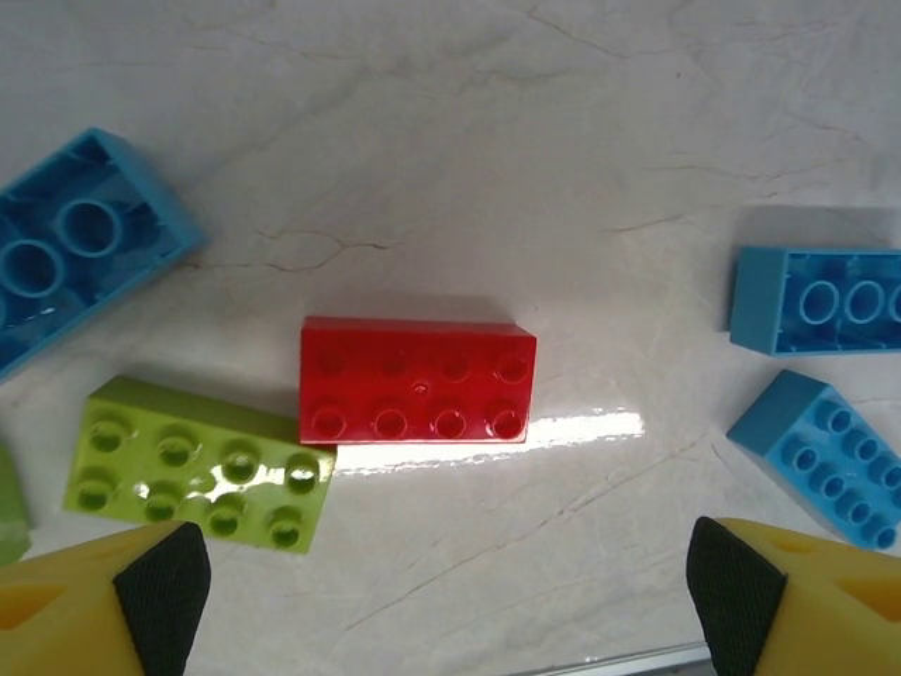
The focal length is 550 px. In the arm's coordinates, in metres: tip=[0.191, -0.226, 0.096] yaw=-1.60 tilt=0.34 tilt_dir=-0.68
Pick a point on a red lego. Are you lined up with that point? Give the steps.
Red lego: at (383, 380)
Where the gripper would land: (399, 432)
Offset right in the image ≈ -0.003 m
Offset up in the image ≈ 0.014 m
Image right, in the arm's axes = (cos(yaw), sin(yaw)) = (cos(-1.60), sin(-1.60)) = (-0.029, -1.000)
Image up, in the arm's axes = (-sin(yaw), cos(yaw)) = (1.000, -0.029)
Move = offset right × image right + offset up × image up = -0.003 × (-0.029, -1.000) + 0.014 × (1.000, -0.029) = (0.014, 0.003) m
New position = tip + move = (0.191, -0.226) + (0.014, 0.003) = (0.205, -0.223) m
Distance to move = √(0.014² + 0.003²) = 0.014 m
Lined up (within 0.02 m)? 0.014 < 0.02, so yes
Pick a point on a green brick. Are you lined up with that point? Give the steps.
Green brick: at (164, 454)
Where the gripper would land: (399, 432)
Offset right in the image ≈ -0.060 m
Offset up in the image ≈ -0.003 m
Image right, in the arm's axes = (cos(yaw), sin(yaw)) = (cos(-1.60), sin(-1.60)) = (-0.029, -1.000)
Image up, in the arm's axes = (-sin(yaw), cos(yaw)) = (1.000, -0.029)
Move = offset right × image right + offset up × image up = -0.060 × (-0.029, -1.000) + (-0.003) × (1.000, -0.029) = (-0.001, 0.060) m
New position = tip + move = (0.191, -0.226) + (-0.001, 0.060) = (0.190, -0.166) m
Distance to move = √((-0.001)² + 0.060²) = 0.060 m
Lined up (within 0.02 m)? 0.060 ≥ 0.02, so no
